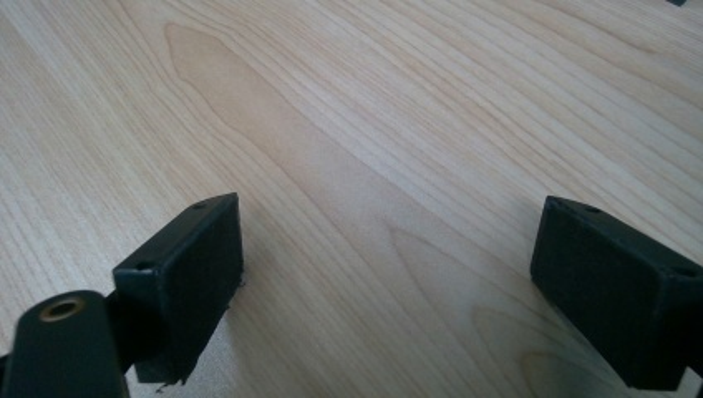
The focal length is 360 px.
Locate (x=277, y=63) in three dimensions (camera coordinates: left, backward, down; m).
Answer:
(0.029, -0.140, -0.052)

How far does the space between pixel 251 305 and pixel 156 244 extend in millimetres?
40

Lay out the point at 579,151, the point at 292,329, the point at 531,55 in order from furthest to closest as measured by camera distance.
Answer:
the point at 531,55 → the point at 579,151 → the point at 292,329

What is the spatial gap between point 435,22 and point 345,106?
0.059m

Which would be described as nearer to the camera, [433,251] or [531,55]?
[433,251]

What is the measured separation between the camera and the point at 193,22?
0.152 metres

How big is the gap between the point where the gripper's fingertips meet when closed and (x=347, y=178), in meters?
0.017

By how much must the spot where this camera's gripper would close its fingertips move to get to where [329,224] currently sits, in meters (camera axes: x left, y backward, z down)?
(0.015, 0.003, 0.001)

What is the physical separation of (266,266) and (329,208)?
0.025 metres

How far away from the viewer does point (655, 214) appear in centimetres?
11.0

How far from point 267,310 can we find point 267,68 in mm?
91

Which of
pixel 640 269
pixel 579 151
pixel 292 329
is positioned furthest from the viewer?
pixel 579 151

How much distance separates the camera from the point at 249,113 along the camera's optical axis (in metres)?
0.129

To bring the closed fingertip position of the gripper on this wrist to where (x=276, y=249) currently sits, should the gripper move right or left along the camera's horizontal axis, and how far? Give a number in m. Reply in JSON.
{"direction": "left", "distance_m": 0.031}

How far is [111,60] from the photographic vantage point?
142 mm

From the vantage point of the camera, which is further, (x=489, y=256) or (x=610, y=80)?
(x=610, y=80)

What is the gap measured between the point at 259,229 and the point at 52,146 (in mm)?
81

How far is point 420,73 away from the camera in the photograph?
13.7 centimetres

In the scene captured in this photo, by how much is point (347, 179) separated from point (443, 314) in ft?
0.162

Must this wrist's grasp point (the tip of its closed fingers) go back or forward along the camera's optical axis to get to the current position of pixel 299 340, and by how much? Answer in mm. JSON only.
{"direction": "back", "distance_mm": 18}

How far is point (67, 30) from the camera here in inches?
5.91

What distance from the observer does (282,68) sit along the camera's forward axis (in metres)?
0.139

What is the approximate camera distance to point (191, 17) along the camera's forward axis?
15.3 centimetres

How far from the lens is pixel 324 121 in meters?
0.127

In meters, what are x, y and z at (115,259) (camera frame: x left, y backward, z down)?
(0.069, -0.104, 0.018)

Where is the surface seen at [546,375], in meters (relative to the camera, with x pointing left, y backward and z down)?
(-0.050, -0.091, 0.045)

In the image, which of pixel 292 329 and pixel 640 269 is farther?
pixel 292 329
